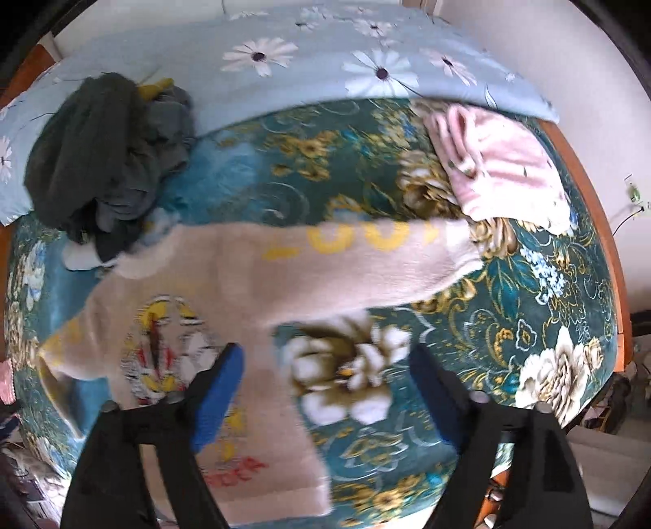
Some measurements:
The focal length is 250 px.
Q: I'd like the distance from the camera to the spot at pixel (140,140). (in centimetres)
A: Approximately 26.7 cm.
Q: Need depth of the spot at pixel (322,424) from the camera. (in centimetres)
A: Approximately 26.0 cm.
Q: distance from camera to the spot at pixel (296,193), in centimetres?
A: Approximately 34.1 cm.
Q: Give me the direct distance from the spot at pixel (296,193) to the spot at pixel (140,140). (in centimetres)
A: Approximately 28.0 cm.
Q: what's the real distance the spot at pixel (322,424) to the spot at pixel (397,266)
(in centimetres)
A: Approximately 21.3 cm.
